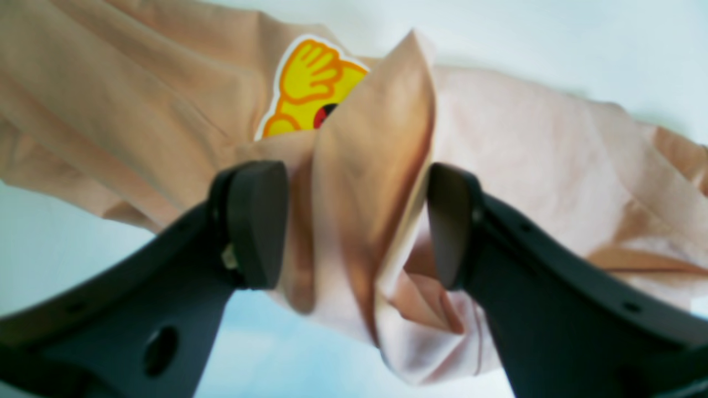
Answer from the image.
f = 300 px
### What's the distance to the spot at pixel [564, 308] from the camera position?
about 58 mm

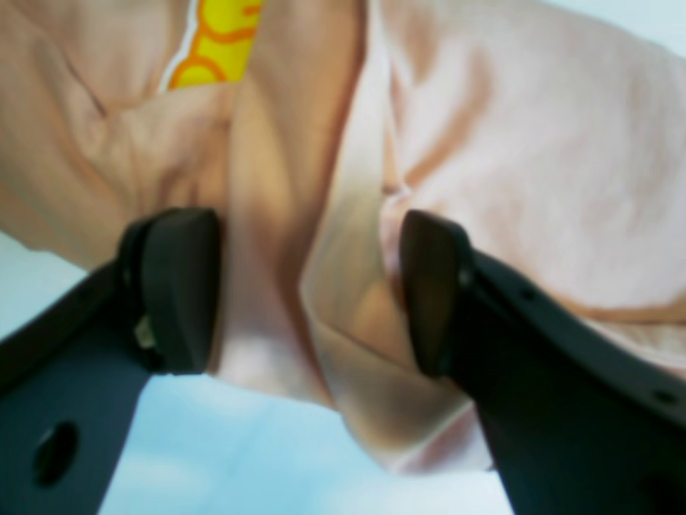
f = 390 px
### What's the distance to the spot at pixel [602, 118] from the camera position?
about 142 mm

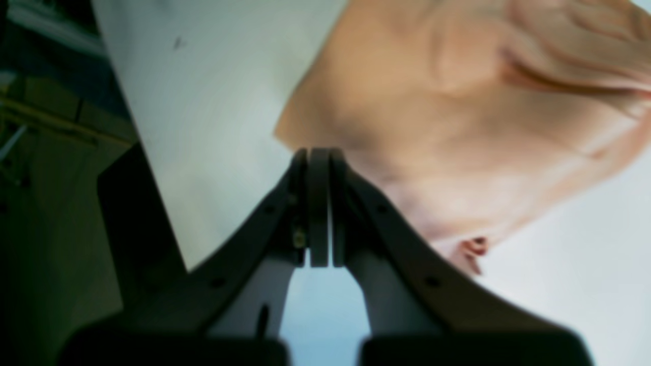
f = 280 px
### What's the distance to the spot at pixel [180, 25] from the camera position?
about 312 mm

